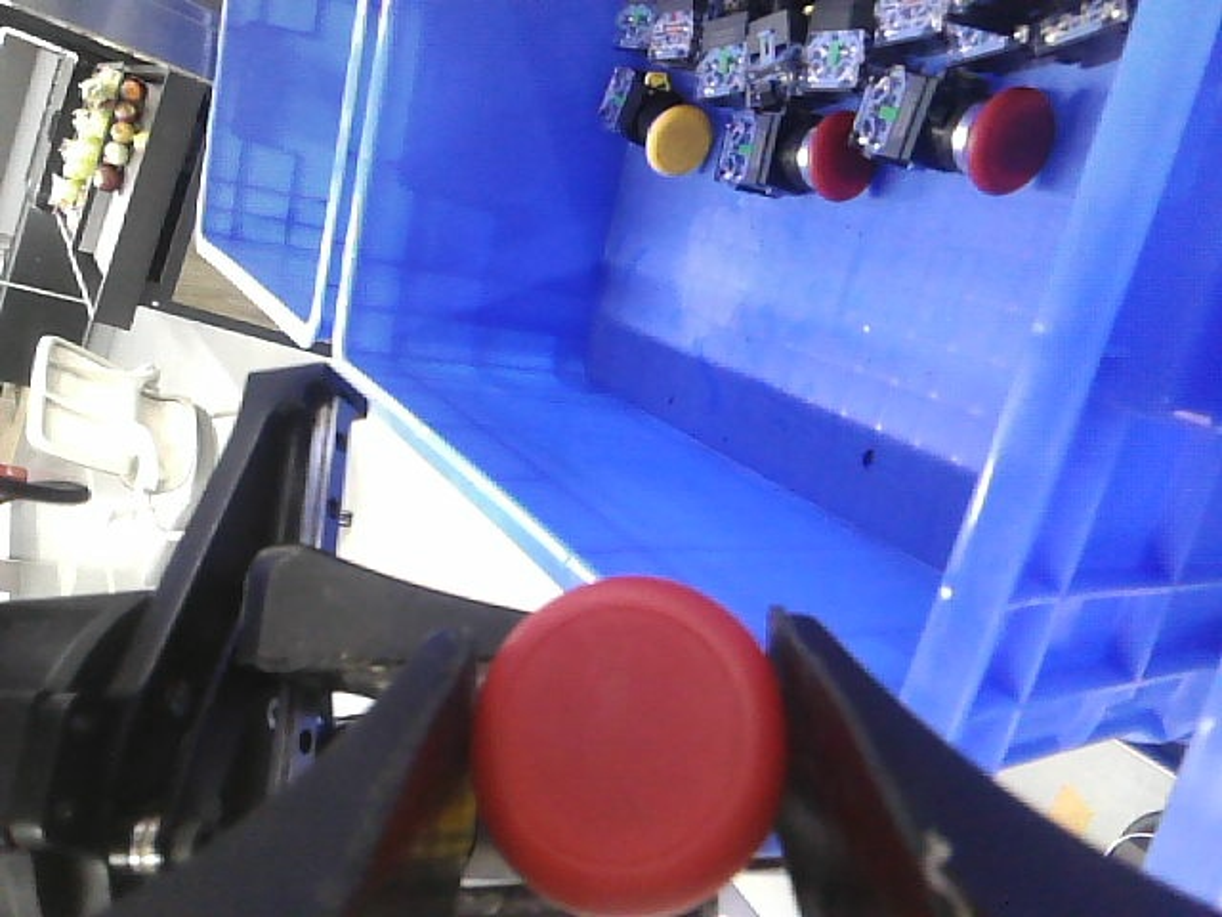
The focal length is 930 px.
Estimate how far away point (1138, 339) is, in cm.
19.1
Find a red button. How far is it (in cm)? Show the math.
Location: (631, 725)
Endpoints: (474, 746), (783, 746)
Span in pixels = 783 - 474 = 309 px
Real span: about 3.3 cm
Distance from the camera = focal length * real span / span in pixels = 930 * 3.3 / 309 = 9.9 cm
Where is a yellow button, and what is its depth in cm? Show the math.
Location: (680, 132)
Endpoints: (679, 106), (679, 174)
Span in pixels = 174 - 106 = 68 px
Real span: about 3.6 cm
Distance from the camera = focal length * real span / span in pixels = 930 * 3.6 / 68 = 49.2 cm
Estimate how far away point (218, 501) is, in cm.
17.8
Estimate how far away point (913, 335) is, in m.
0.403
